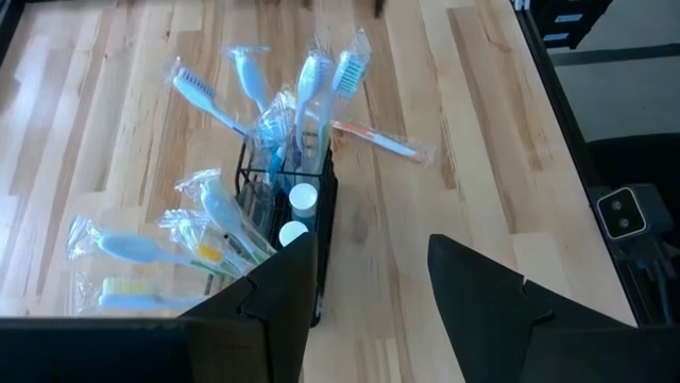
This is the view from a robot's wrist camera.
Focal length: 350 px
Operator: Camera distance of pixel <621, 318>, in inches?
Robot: Roughly 12.7 in.
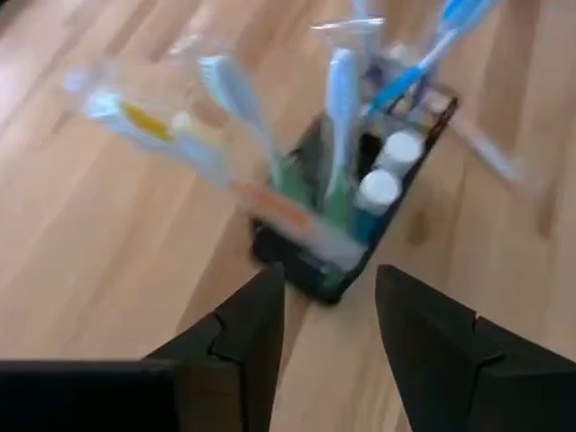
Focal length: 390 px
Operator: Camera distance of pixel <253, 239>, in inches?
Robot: Roughly 11.9 in.
